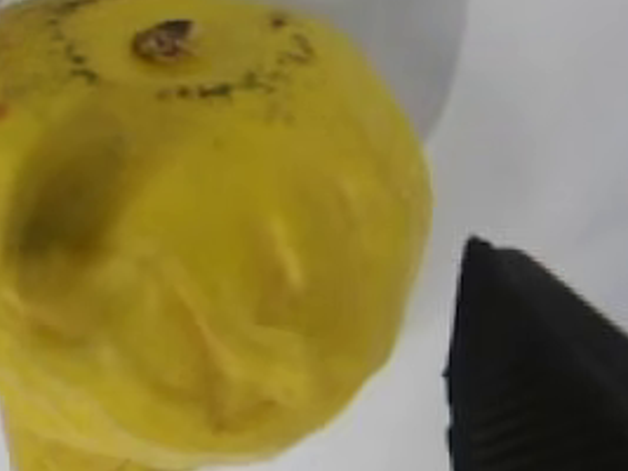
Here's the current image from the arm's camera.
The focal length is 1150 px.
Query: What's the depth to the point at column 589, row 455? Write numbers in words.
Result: Four inches
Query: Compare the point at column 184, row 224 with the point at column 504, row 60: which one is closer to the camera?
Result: The point at column 184, row 224
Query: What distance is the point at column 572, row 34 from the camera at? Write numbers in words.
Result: Eight inches
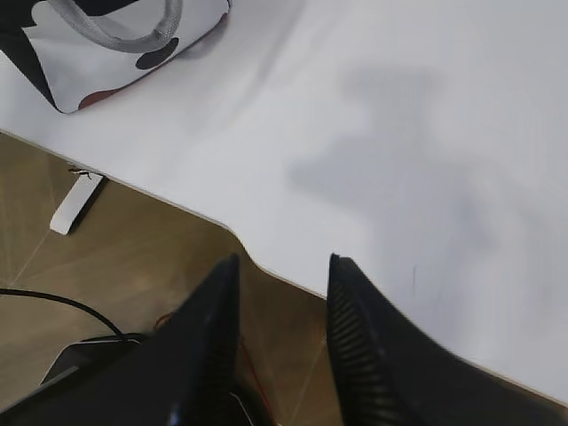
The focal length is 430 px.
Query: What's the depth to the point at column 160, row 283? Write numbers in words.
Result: Forty-nine inches
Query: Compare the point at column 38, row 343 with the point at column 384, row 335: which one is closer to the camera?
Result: The point at column 384, row 335
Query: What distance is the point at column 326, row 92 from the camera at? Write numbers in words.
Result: Nineteen inches
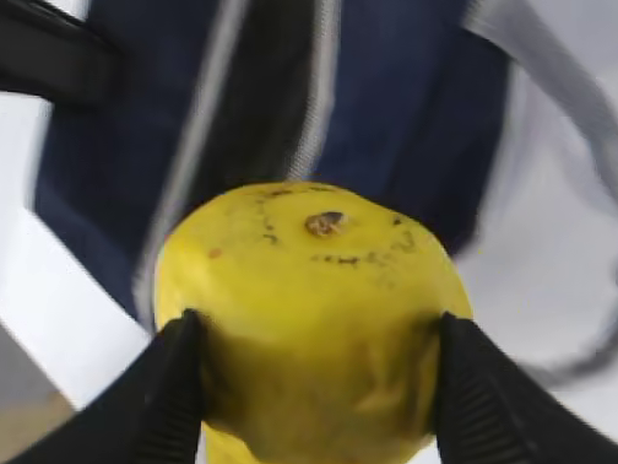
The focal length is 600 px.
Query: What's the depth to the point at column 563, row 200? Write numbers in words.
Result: Fourteen inches
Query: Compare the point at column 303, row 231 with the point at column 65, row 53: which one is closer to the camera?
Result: The point at column 303, row 231
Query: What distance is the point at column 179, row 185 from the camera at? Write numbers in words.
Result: Ten inches
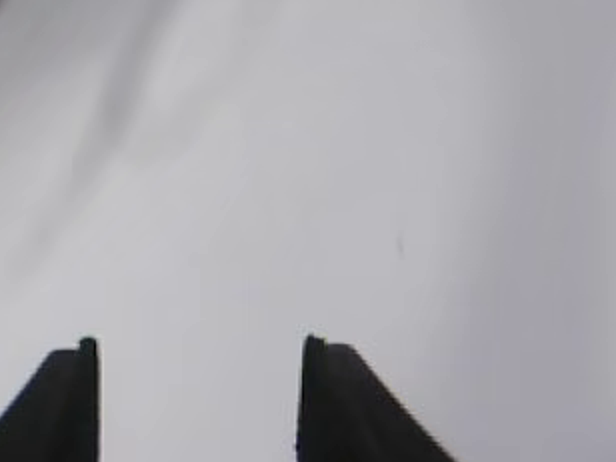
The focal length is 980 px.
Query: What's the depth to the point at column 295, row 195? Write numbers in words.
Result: Sixteen inches
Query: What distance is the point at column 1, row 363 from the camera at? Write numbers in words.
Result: Sixteen inches
